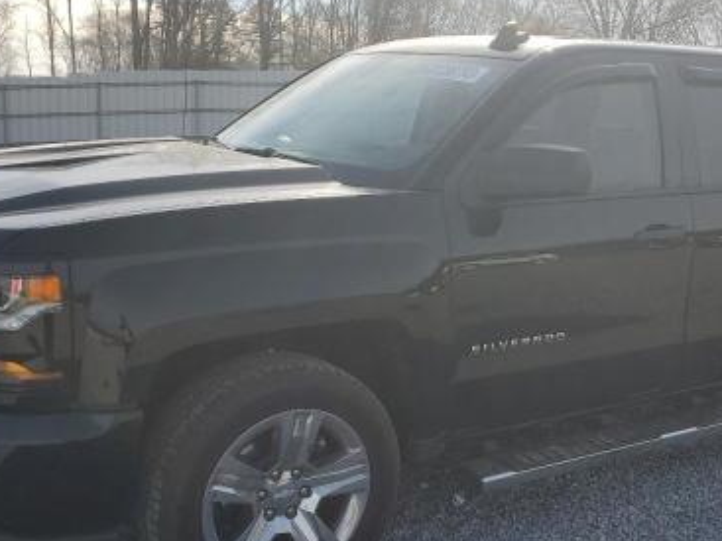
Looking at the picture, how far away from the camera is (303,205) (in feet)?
10.4

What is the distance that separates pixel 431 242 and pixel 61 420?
4.18 feet

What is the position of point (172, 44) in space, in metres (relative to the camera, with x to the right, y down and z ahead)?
(-8.43, -10.14, 46.51)

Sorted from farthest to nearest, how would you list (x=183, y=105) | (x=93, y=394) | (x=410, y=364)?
(x=183, y=105), (x=410, y=364), (x=93, y=394)

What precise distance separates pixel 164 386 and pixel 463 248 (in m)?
1.08

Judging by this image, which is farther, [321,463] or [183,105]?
[183,105]

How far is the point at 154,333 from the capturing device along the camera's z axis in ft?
9.38

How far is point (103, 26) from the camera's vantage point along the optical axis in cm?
5413

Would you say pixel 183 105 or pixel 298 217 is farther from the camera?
pixel 183 105

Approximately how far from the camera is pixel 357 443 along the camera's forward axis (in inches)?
126

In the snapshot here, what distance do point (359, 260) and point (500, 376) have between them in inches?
29.7

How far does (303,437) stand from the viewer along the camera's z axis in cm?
311

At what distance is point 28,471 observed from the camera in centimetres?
278

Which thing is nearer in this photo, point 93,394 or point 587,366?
point 93,394

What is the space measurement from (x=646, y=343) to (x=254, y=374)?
1.70 m

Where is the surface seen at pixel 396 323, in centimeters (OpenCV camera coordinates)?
(12, 17, 326)

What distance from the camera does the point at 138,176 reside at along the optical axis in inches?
132

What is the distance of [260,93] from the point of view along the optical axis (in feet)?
89.1

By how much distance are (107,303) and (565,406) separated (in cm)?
183

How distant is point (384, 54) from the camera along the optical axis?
14.7ft

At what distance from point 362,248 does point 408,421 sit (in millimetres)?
681

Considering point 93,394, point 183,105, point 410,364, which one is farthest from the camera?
point 183,105

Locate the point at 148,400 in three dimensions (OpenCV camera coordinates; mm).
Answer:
(-618, 381, 2961)
